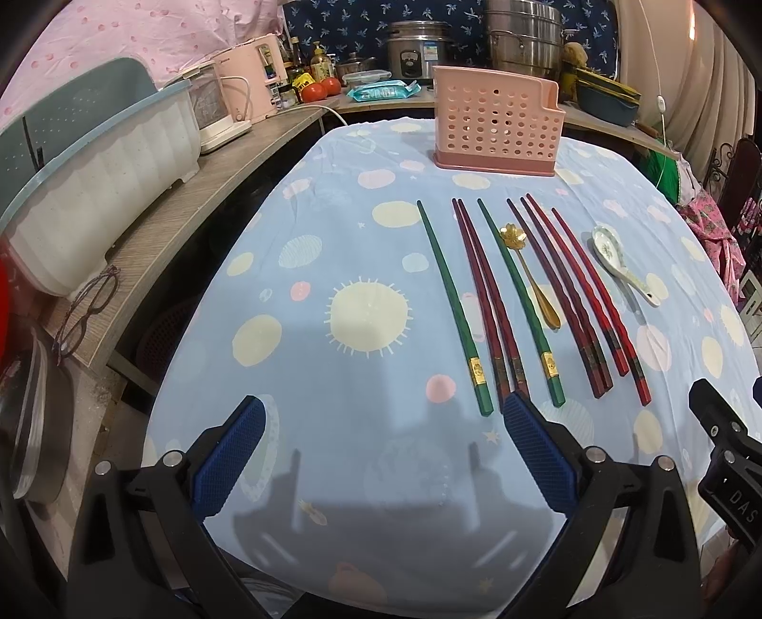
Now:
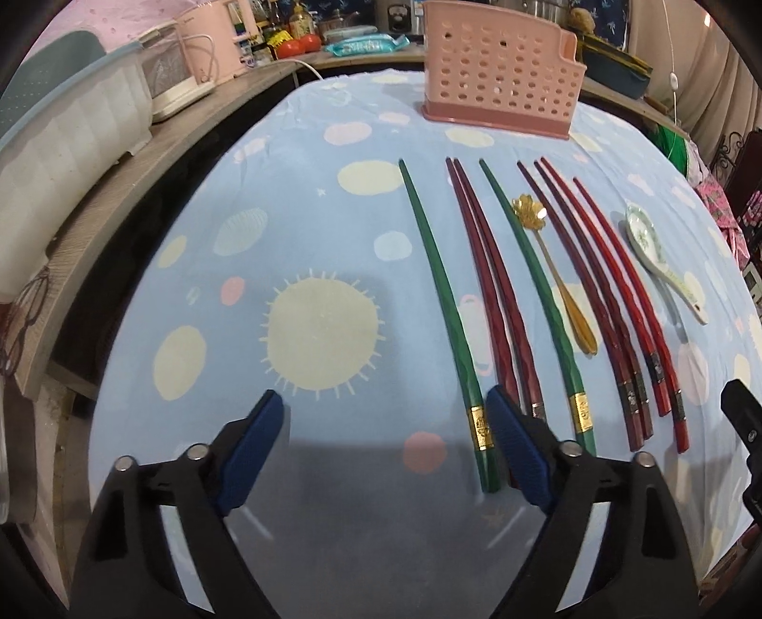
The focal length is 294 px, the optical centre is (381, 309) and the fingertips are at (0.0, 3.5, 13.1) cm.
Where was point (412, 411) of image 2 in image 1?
[431, 363]
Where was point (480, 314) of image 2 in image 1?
[475, 304]
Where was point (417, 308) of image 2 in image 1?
[433, 301]
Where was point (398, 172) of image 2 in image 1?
[417, 210]
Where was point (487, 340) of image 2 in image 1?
[481, 320]
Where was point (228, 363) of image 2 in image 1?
[300, 337]
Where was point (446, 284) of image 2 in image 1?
[452, 286]
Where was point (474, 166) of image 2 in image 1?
[473, 204]
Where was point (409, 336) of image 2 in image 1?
[428, 318]
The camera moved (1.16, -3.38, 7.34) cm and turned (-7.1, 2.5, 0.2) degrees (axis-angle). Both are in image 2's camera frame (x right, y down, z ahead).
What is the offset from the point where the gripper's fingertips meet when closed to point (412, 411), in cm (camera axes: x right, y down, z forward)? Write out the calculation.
Same point in image 1: (431, 363)
Lens distortion: small
Without the rotation = (431, 363) rotated by (7.1, -2.5, -0.2) degrees = (417, 326)
Parallax in y = 326 - 411 = -85 px
Pixels from centre = 326 - 309 = 17 px
Depth = (focal length · move down - pixels from centre · move ahead) / parallax = (294 · (-3.38) - 17 · 7.34) / (-85) = (-993.72 - 124.78) / (-85) = -1118.5 / (-85) = 13.2 cm
Right of the camera ≈ 1.4 cm
Down from the camera ≈ 4.8 cm
From the fingertips = (right, down, depth) - fingertips = (1.4, 4.8, 13.2) - (0.0, 3.5, 13.1) = (1.4, 1.3, 0.1) cm
Between the fingers? maybe
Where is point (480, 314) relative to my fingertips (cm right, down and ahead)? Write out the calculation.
Same point in image 1: (475, 304)
Lens distortion: small
Without the rotation = (475, 304) rotated by (7.1, -2.5, -0.2) degrees = (462, 267)
Parallax in y = 267 - 314 = -47 px
Pixels from centre = 267 - 309 = -42 px
Depth = (focal length · move down - pixels from centre · move ahead) / parallax = (294 · (-3.38) - (-42) · 7.34) / (-47) = (-993.72 - (-308.28)) / (-47) = -685.44 / (-47) = 14.6 cm
Right of the camera ≈ 5.1 cm
Down from the camera ≈ 0.3 cm
From the fingertips = (right, down, depth) - fingertips = (5.1, 0.3, 14.6) - (0.0, 3.5, 13.1) = (5.1, -3.2, 1.5) cm
Between the fingers? no
